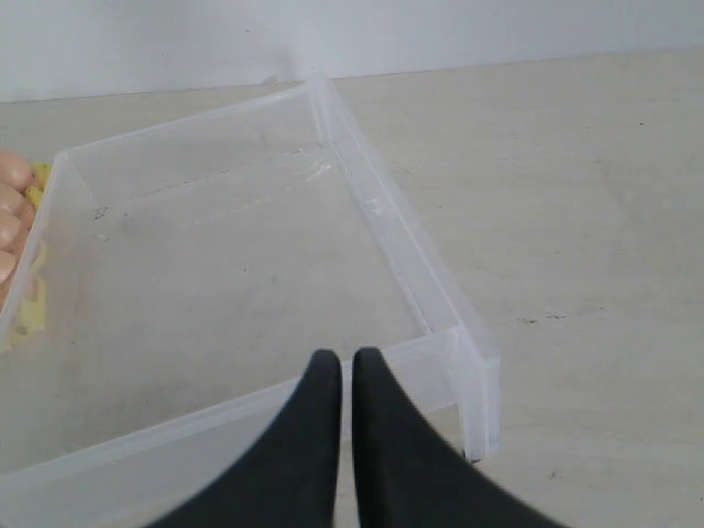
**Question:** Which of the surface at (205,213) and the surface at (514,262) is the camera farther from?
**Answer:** The surface at (205,213).

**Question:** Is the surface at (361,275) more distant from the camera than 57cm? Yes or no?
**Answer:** No.

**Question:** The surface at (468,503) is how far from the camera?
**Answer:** 6.4cm.

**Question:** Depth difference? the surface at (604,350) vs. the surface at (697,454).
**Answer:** 5.1cm.

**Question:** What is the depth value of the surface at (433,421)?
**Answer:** 28.9cm.

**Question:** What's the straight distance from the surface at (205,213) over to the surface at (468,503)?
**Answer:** 43.2cm.

